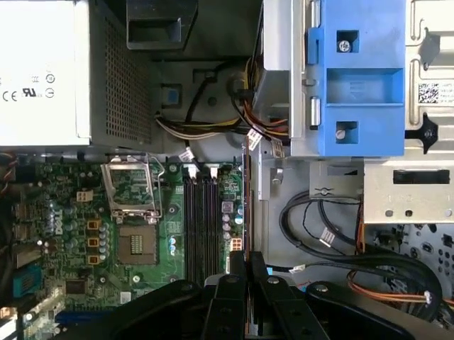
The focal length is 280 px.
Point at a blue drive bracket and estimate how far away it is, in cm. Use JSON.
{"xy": [357, 46], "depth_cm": 13.4}
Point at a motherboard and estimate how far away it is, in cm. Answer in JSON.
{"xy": [101, 255], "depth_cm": 29.1}
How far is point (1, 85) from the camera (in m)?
0.147
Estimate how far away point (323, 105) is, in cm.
13.4
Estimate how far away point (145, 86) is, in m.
0.241
